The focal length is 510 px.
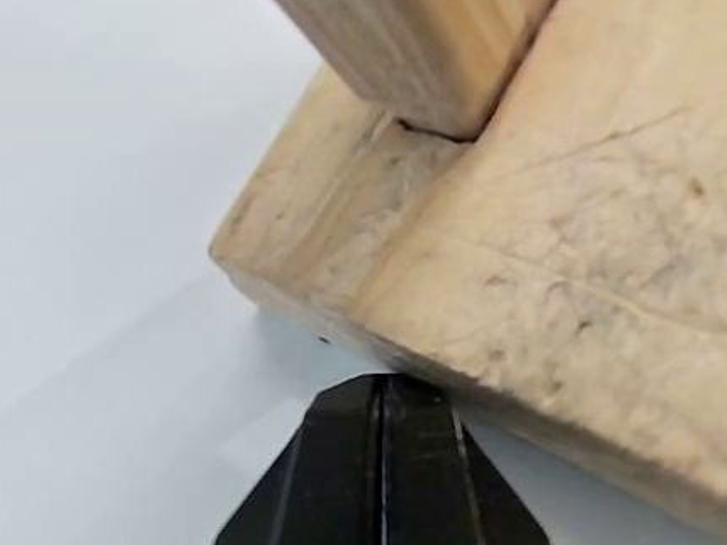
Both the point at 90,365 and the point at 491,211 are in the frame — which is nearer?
the point at 491,211

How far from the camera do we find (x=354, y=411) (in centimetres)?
7.4

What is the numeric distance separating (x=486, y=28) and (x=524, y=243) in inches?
1.19

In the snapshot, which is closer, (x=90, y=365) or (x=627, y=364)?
(x=627, y=364)

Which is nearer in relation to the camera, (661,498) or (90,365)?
(661,498)

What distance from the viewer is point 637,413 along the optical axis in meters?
0.057

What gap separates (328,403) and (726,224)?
0.057 meters

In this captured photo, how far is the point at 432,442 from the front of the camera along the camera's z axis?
0.067m

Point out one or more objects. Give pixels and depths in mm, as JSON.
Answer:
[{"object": "seat board", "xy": [636, 248], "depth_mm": 63}]

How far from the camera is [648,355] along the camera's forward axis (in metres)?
0.058

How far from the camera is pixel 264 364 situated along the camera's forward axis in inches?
4.06

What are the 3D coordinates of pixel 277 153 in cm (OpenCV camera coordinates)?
(-1.6, -2.2, 10.3)

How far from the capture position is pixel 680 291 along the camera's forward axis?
0.060m

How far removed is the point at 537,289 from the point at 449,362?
0.014 metres

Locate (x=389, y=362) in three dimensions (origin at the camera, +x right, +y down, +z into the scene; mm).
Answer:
(4, 15, 84)

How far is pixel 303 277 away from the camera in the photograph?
0.085 meters

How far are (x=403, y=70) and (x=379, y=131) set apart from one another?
0.050 ft

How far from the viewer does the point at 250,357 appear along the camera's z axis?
0.105 meters
